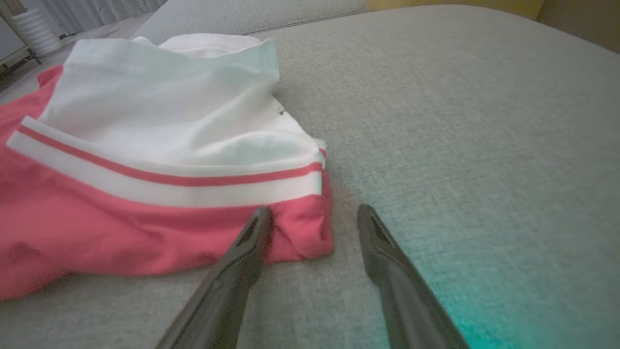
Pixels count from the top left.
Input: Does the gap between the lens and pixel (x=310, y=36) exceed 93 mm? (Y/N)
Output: Y
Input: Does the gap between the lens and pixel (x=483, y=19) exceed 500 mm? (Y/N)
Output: N
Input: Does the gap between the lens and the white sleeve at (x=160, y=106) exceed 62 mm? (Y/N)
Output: Y
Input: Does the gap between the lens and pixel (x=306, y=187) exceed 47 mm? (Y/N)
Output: Y
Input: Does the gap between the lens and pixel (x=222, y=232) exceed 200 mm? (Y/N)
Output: N
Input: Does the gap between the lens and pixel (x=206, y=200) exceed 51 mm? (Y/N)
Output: Y
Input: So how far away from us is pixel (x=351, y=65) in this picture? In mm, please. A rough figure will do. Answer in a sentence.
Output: The camera is separated from pixel (x=351, y=65) by 175 mm.
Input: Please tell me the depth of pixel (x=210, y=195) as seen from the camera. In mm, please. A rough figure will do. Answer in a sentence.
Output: The z-distance from the camera to pixel (x=210, y=195) is 98 mm.
